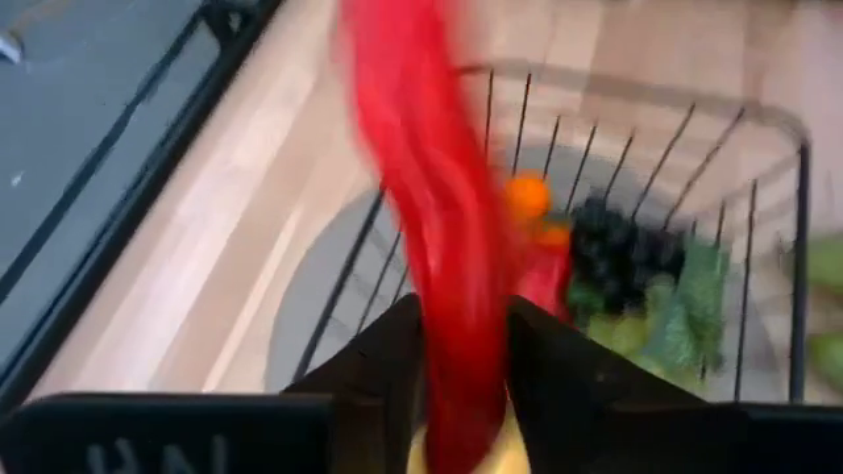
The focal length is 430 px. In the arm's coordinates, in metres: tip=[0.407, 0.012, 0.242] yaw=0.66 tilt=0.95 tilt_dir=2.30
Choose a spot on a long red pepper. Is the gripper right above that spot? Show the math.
Long red pepper: at (435, 250)
Going straight down, the gripper lands at: (464, 315)
Offset right in the picture ≈ -0.006 m
Offset up in the picture ≈ 0.007 m
Picture right, in the arm's axes = (cos(yaw), sin(yaw)) = (cos(0.66), sin(0.66)) = (0.790, 0.613)
Picture up, in the arm's axes = (-sin(yaw), cos(yaw)) = (-0.613, 0.790)
Move = offset right * picture right + offset up * picture up = -0.006 * (0.790, 0.613) + 0.007 * (-0.613, 0.790) = (-0.009, 0.002) m
Target = tip + move = (0.407, 0.012) + (-0.009, 0.002) = (0.398, 0.014) m
Length of the move = sqrt((-0.009)^2 + 0.002^2) = 0.009 m
Lined up (within 0.02 m)? 0.009 < 0.02, so yes
